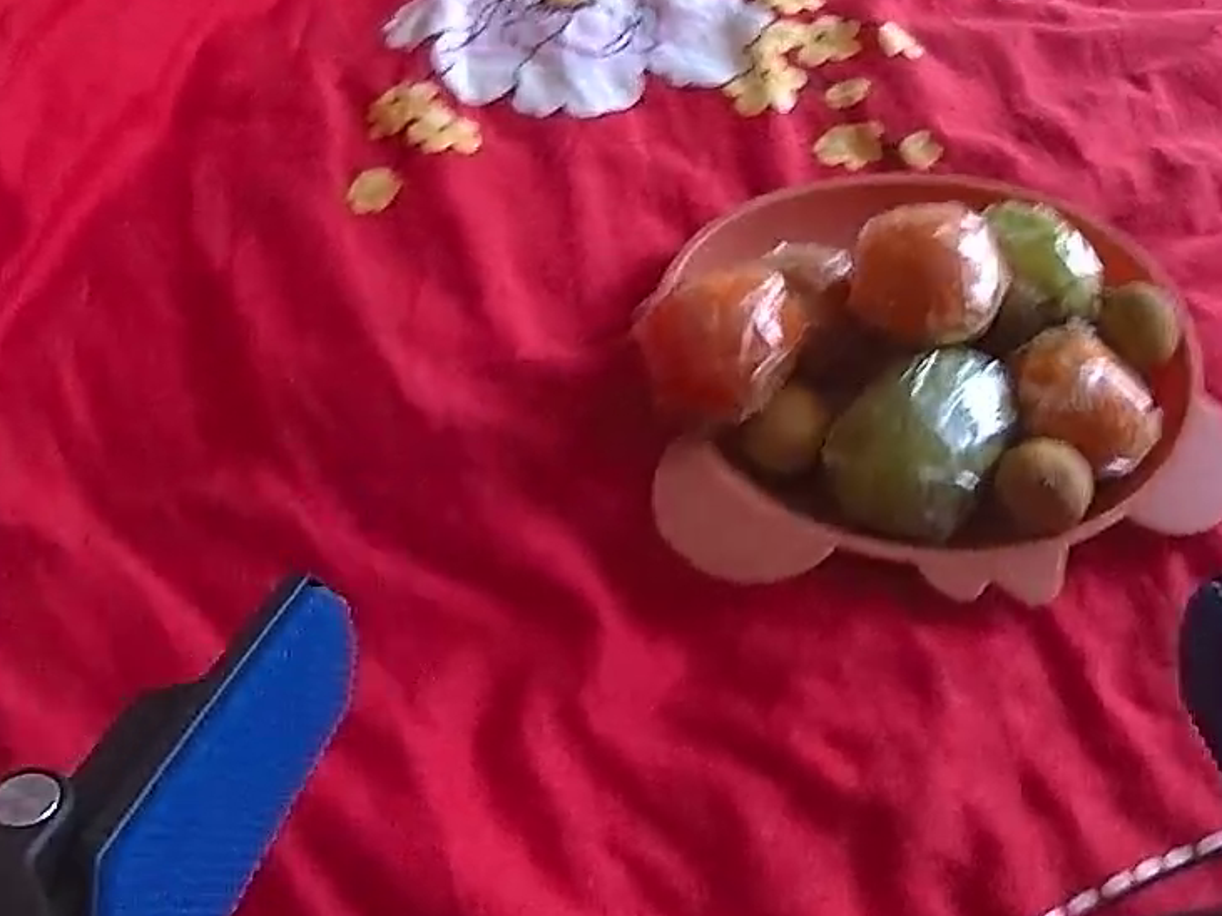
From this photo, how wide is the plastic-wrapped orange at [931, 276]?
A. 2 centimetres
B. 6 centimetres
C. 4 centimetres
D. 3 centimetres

C.

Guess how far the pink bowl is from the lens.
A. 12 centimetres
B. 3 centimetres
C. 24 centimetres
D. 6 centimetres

C.

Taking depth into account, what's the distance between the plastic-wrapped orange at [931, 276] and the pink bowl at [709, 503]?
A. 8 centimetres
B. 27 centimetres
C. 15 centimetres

A.

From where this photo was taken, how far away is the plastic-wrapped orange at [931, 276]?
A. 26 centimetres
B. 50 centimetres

A.

